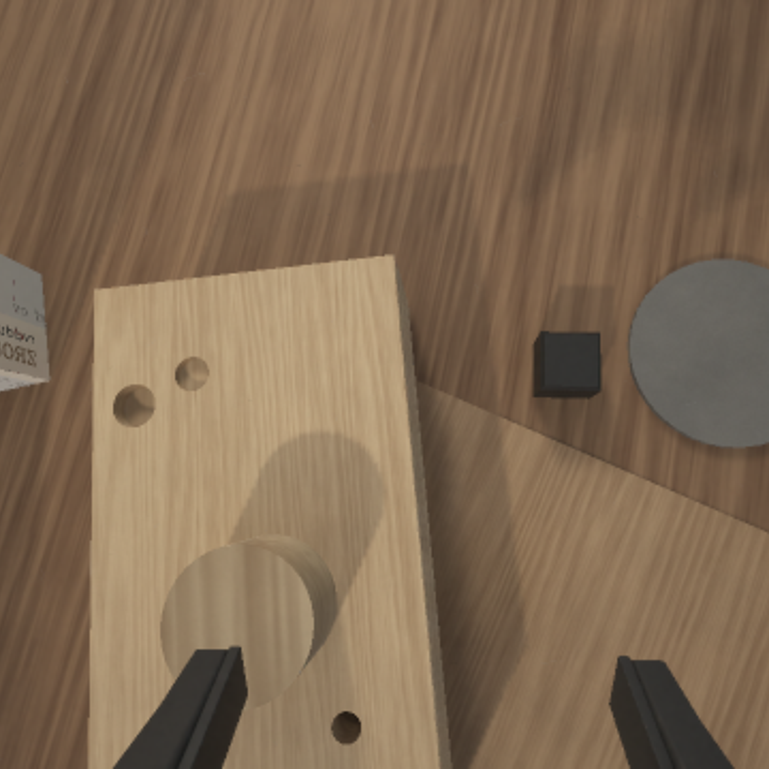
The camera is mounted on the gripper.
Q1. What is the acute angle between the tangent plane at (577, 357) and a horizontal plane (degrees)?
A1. 0

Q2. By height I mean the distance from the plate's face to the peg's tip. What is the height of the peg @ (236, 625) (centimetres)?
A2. 3.0

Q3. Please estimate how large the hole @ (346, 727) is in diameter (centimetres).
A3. 1.0

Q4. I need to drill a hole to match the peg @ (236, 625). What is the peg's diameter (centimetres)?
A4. 4.5

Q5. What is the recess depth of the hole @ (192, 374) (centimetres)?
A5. 0.4

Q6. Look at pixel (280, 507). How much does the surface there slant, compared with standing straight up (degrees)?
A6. 90

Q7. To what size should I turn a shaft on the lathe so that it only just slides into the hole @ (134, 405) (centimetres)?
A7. 1.6

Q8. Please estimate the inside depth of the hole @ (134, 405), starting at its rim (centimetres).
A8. 0.7

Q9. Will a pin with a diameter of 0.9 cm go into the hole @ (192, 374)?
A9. yes

